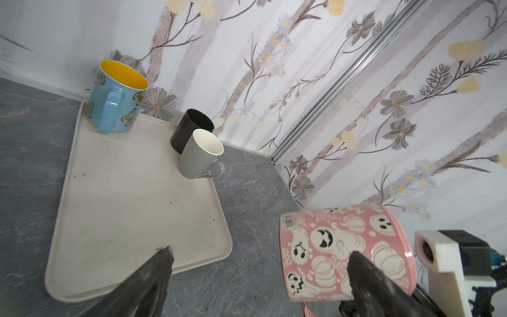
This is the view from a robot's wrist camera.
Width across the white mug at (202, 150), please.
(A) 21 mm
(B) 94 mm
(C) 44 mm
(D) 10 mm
B
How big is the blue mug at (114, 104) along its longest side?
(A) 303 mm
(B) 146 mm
B
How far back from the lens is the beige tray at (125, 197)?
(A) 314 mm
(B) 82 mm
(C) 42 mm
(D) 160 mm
A
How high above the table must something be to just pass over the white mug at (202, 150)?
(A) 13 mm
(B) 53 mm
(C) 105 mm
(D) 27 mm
C
